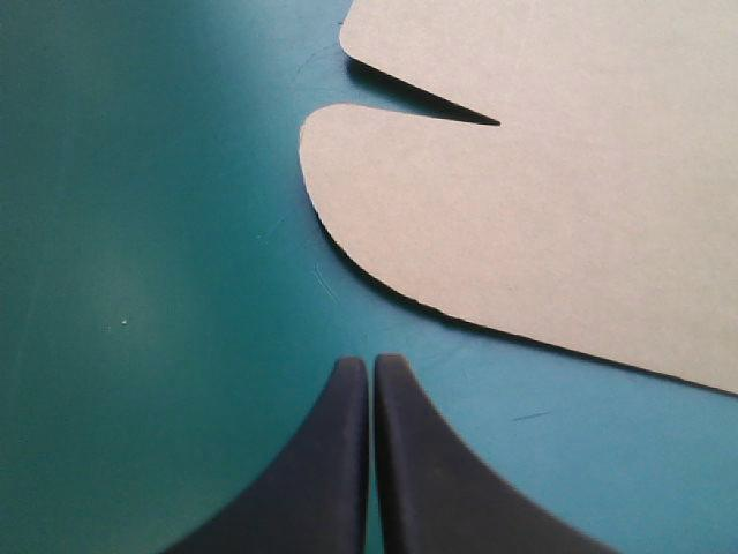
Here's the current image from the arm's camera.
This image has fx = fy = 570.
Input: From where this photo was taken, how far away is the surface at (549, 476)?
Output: 20.8 cm.
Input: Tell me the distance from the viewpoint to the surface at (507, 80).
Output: 29.4 cm.
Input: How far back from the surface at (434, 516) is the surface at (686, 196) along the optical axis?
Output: 18.6 cm.
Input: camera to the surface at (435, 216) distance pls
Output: 26.3 cm.
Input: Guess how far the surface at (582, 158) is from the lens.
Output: 26.6 cm.
